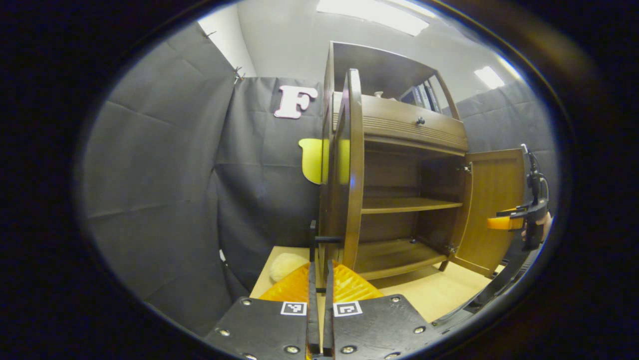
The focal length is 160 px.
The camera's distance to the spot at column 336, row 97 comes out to 16.6 in.
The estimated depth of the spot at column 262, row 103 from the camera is 39.6 in.
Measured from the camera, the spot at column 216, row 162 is 35.6 in away.
